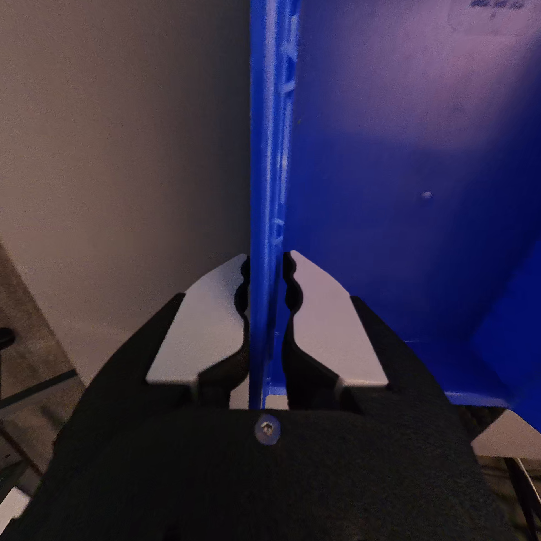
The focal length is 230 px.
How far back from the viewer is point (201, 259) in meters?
0.179

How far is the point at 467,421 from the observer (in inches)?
9.96

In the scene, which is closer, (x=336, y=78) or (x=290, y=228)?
(x=336, y=78)

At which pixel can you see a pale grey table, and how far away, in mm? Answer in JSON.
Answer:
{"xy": [117, 146], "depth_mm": 140}

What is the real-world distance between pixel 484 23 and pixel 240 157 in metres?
0.136

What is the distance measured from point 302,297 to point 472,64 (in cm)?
15.0

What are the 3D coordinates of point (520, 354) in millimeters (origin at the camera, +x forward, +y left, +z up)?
(172, -190, -64)

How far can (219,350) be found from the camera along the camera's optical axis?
7.1 centimetres

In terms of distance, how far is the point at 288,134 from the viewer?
132 mm

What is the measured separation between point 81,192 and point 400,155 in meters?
0.210

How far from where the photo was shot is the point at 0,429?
88.4cm

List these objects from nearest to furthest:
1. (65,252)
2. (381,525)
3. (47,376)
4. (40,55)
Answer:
(381,525) → (40,55) → (65,252) → (47,376)

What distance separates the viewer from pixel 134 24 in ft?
0.371

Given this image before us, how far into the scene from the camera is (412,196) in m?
0.152

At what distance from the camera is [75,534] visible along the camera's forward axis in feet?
0.119

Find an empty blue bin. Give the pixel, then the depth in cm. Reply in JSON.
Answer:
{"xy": [409, 175], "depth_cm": 14.5}

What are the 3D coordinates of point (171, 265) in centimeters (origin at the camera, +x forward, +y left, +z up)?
(18.2, 7.9, 0.4)

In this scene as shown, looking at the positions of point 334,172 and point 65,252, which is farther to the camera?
point 65,252

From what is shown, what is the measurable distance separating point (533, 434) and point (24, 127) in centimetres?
59.3
